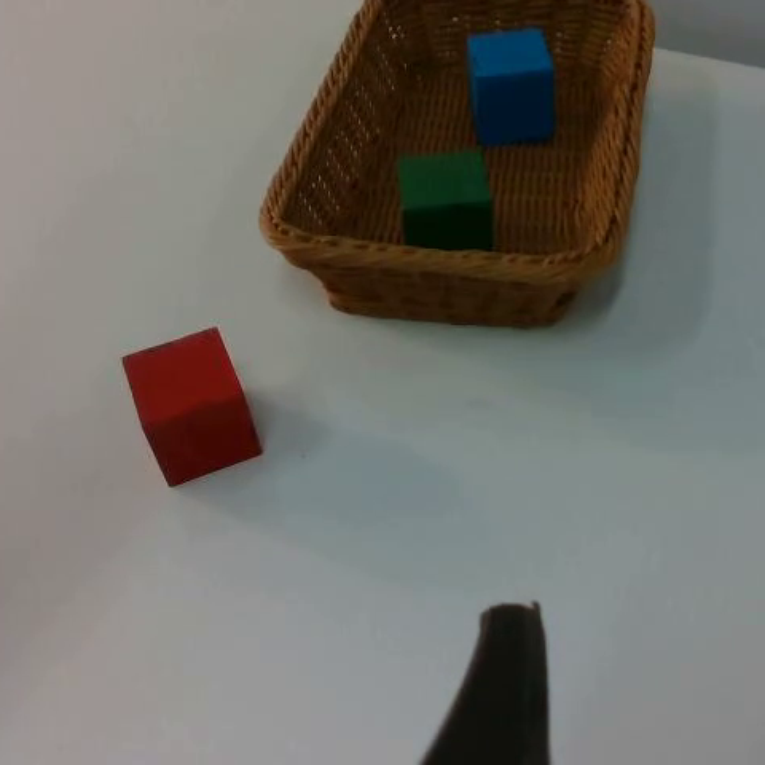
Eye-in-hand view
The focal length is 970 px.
Q1. To hold on to the blue cube at x=507, y=62 with a single half-width crop, which side should I cut away, right or left?
A1. Left.

Q2. Which arrow key, right or left, moves a cursor on this image from the green cube at x=443, y=187 toward the red cube at x=185, y=386?
A2. Left.

Q3. After a 180-degree roll of the camera about its lens axis, is the blue cube at x=507, y=62 pictured to the right or left of the red cube at x=185, y=386?
A3. Left.

Q4. Treated as a south-up map, would the blue cube at x=507, y=62 lie to the south of the green cube at x=443, y=187?
A4. Yes.

